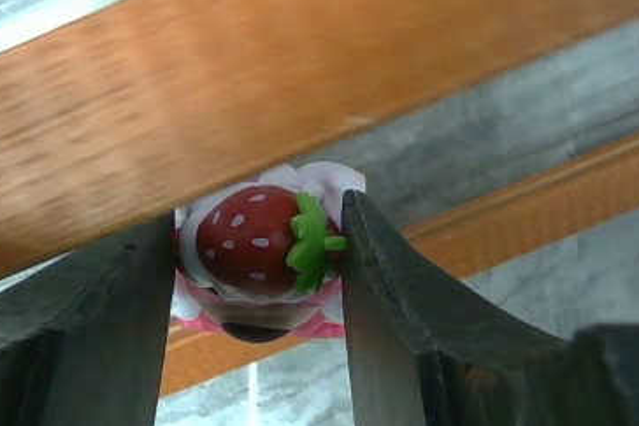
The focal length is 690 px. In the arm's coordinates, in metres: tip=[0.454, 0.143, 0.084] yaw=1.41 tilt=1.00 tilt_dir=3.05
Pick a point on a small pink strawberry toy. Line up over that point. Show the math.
Small pink strawberry toy: pixel (258, 244)
Where the gripper would land: (257, 207)
Offset right in the image ≈ 0.004 m
Offset up in the image ≈ -0.006 m
Image right, in the arm's axes = (cos(yaw), sin(yaw)) = (cos(1.41), sin(1.41)) = (0.160, 0.987)
Image up, in the arm's axes = (-sin(yaw), cos(yaw)) = (-0.987, 0.160)
Move = offset right × image right + offset up × image up = 0.004 × (0.160, 0.987) + (-0.006) × (-0.987, 0.160) = (0.007, 0.003) m
Goal = tip + move = (0.454, 0.143) + (0.007, 0.003) = (0.461, 0.146) m
Distance to move = √(0.007² + 0.003²) = 0.008 m
Lined up before moving (within 0.02 m)? 0.008 < 0.02, so yes
